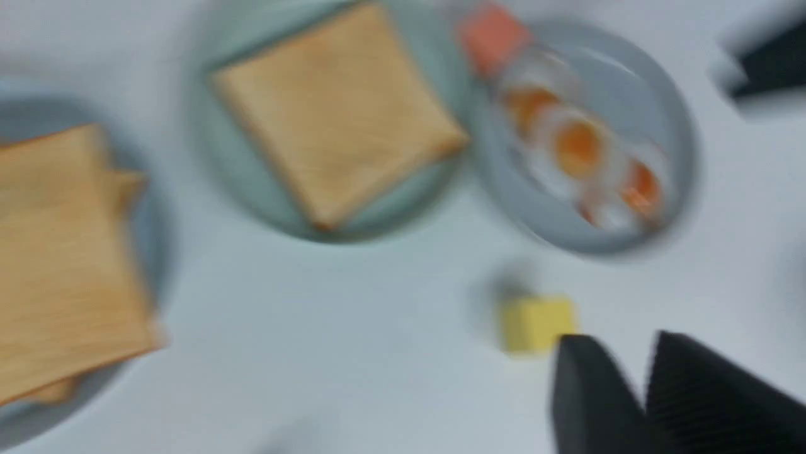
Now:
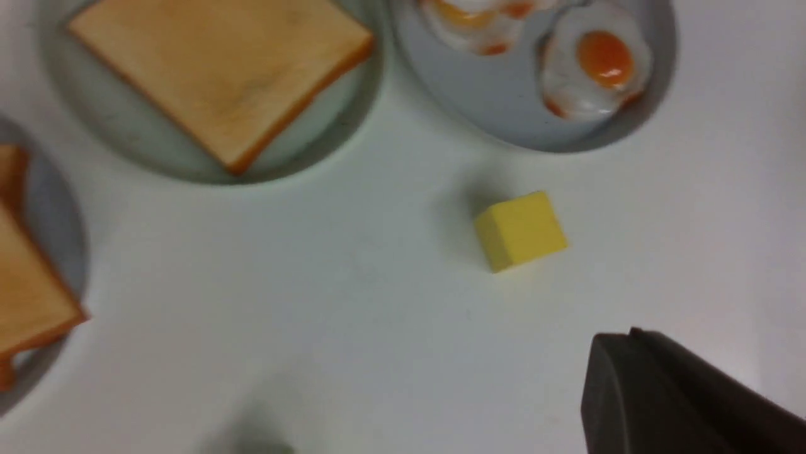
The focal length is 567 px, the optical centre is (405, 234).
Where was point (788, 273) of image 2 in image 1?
hidden
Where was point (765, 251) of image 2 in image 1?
hidden
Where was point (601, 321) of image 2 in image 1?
hidden
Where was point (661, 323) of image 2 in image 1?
hidden
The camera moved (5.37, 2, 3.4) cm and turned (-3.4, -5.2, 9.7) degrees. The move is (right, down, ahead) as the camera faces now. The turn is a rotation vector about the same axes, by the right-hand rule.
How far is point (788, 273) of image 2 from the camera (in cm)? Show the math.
Same point in image 1: hidden, so can't triangulate
Depth ≈ 37.5 cm
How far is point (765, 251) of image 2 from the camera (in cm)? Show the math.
Same point in image 1: hidden, so can't triangulate
Depth ≈ 37.6 cm
